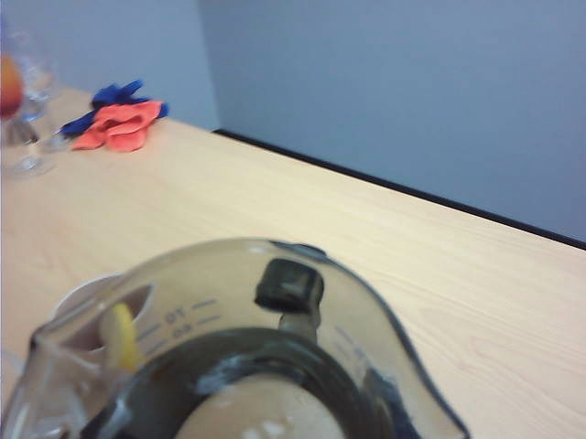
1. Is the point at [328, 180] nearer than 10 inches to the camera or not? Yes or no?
no
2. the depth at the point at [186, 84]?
87.0 inches
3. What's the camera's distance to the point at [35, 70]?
27.5 inches
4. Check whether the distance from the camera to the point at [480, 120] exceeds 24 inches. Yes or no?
yes
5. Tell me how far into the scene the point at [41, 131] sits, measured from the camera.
32.7 inches
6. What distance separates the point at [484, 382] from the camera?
13.6 inches
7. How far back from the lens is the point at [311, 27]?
68.1 inches
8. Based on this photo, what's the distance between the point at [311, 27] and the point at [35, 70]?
49.8 inches
